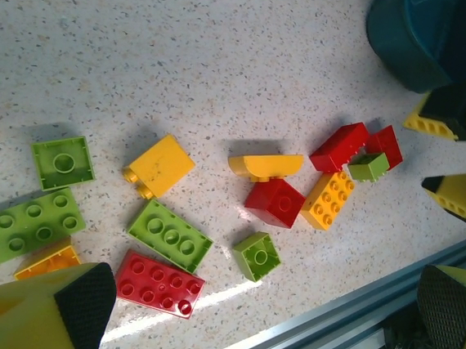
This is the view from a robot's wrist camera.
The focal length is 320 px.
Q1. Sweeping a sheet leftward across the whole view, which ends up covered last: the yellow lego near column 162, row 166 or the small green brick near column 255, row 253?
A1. the yellow lego

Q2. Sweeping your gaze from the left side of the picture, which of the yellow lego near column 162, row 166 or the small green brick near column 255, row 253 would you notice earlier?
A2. the yellow lego

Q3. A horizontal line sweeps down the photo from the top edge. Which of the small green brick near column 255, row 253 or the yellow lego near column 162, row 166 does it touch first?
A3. the yellow lego

